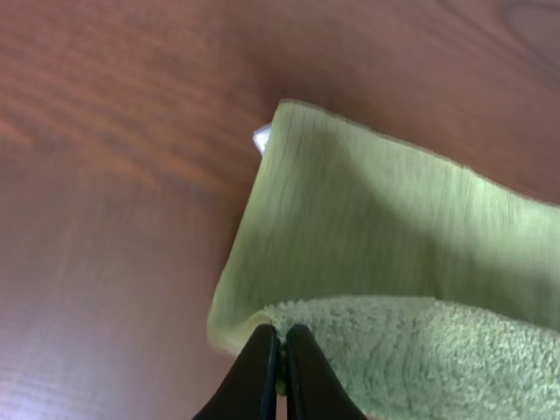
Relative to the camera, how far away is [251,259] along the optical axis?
0.756 feet

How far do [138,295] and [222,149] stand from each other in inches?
3.90

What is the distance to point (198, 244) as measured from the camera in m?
0.223

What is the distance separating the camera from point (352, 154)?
0.862 feet

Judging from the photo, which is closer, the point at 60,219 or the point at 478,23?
the point at 60,219

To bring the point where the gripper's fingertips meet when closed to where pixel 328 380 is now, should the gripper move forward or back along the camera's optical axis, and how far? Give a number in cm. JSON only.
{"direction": "back", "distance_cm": 3.0}

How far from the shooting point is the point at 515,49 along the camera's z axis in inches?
12.88

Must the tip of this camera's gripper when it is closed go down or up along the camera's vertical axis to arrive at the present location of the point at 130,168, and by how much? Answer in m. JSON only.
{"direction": "up", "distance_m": 0.058}

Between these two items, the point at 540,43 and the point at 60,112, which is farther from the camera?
the point at 540,43

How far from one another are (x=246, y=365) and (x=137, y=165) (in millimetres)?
179

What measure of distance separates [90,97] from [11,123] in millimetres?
44

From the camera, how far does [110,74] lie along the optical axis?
22.7cm

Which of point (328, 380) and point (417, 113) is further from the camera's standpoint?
point (417, 113)

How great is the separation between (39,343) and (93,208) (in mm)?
74

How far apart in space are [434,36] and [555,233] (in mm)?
186

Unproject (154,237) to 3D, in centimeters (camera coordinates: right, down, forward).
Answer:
(-7.2, 1.6, 21.7)

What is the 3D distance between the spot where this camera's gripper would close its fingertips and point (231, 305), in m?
0.131

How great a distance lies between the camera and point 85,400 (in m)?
0.192

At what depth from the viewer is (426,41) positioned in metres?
0.301

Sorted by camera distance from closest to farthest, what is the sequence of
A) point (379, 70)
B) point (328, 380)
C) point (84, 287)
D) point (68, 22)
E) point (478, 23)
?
point (328, 380)
point (84, 287)
point (68, 22)
point (379, 70)
point (478, 23)

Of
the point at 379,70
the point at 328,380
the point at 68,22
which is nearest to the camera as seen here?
the point at 328,380

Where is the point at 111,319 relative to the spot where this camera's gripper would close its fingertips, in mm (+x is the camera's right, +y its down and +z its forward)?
(-90, 25, 108)

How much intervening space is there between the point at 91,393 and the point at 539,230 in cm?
32.9

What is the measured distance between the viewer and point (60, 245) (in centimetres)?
20.2

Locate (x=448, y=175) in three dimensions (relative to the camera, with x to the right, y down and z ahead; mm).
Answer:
(126, -26, 282)

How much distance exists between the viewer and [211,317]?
0.217 m

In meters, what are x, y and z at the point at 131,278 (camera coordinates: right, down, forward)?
(-0.082, 0.038, 0.209)
